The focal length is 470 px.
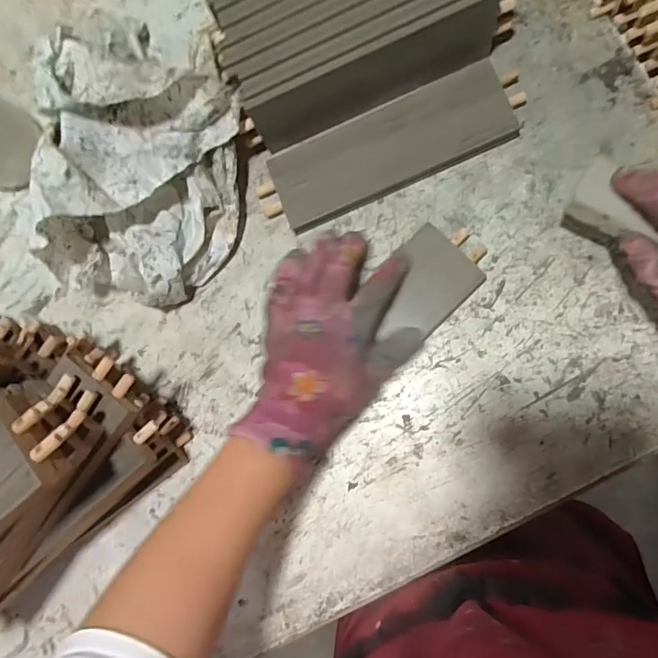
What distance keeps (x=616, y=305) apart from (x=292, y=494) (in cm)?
30.7

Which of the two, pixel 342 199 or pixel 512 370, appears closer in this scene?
pixel 512 370

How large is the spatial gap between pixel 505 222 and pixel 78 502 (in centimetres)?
40.3

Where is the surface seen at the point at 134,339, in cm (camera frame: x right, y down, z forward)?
(-17.6, 1.2, 44.1)

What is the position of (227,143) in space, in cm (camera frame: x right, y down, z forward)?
(-8.0, -14.7, 40.4)

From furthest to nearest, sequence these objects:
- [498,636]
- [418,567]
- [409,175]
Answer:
[409,175], [418,567], [498,636]

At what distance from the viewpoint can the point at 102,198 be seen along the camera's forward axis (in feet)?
1.24

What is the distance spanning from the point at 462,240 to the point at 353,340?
0.13 meters

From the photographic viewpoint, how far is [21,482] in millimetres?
271

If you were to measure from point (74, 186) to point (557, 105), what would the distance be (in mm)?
384

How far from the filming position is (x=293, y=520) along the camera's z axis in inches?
15.28

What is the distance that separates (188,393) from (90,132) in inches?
8.37

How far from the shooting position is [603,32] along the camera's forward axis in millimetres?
406

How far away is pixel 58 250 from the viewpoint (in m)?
0.41

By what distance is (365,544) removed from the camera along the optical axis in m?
0.37

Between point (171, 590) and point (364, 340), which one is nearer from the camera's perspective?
point (171, 590)

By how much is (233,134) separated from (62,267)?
179 mm

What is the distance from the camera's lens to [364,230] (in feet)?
1.36

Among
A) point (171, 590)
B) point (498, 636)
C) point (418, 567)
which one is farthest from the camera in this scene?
point (418, 567)

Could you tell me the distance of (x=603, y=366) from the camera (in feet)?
1.19

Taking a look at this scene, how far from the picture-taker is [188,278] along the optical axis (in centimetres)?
41.3

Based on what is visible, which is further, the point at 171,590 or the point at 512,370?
the point at 512,370

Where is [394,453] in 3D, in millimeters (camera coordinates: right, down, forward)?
(55, 105, 381)
